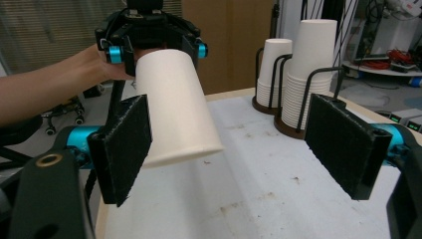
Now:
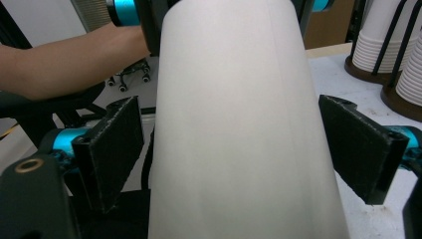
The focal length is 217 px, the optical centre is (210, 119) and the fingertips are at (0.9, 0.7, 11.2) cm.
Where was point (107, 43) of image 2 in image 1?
[58, 77]
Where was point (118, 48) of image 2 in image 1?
[69, 81]
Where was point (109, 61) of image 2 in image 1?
[57, 92]
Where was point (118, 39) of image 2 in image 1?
[70, 73]
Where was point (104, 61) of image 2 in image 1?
[51, 92]
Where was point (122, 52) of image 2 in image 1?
[73, 84]
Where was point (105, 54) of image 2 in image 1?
[54, 86]
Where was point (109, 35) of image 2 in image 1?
[59, 71]
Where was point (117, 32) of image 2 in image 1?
[69, 68]
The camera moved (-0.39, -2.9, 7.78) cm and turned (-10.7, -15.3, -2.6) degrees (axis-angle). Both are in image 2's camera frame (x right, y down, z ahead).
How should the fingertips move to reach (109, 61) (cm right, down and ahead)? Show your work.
In image 1: (57, 92)
Lens distortion: small, but the point shifts too little to triangulate reliably
Estimated depth ≈ 30.0 cm
Right of the camera = (x − centre x) × depth / focal length = (109 − 210) × 30.0 / 217 = -14.0 cm
Down from the camera = (y − centre y) × depth / focal length = (61 − 119) × 30.0 / 217 = -8.0 cm
Offset = (right, down, depth) − fingertips = (-14.0, -8.0, 30.0) − (0.9, 0.7, 11.2) = (-14.9, -8.7, 18.8) cm
Between the fingers? no
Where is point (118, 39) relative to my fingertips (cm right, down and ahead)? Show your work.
In image 1: (70, 73)
Lens distortion: small, but the point shifts too little to triangulate reliably
Estimated depth ≈ 28.2 cm
Right of the camera = (x − centre x) × depth / focal length = (118 − 210) × 28.2 / 217 = -12.0 cm
Down from the camera = (y − centre y) × depth / focal length = (39 − 119) × 28.2 / 217 = -10.4 cm
Offset = (right, down, depth) − fingertips = (-12.0, -10.4, 28.2) − (0.9, 0.7, 11.2) = (-12.9, -11.1, 17.0) cm
Between the fingers? no
